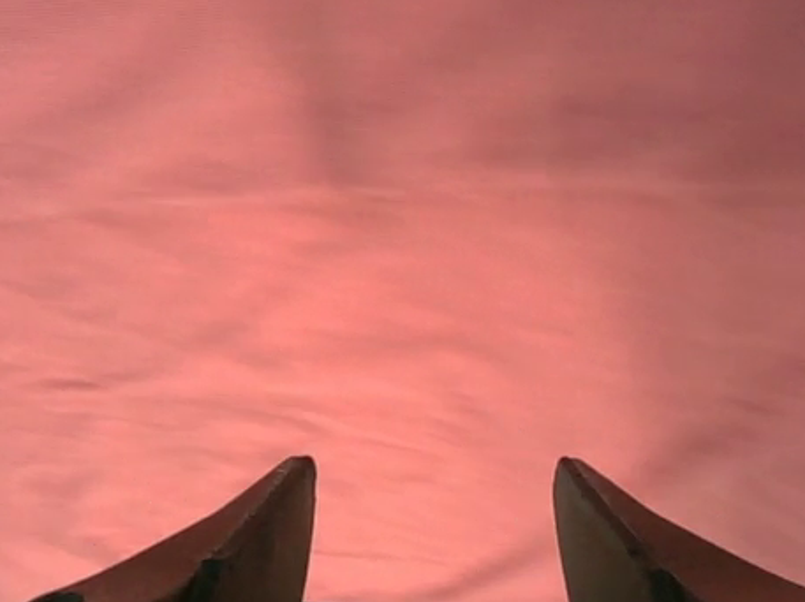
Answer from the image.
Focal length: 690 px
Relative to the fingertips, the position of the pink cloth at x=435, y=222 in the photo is higher.
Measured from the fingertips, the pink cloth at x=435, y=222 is 0.084 m away.
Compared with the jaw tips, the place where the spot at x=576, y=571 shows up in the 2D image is lower.
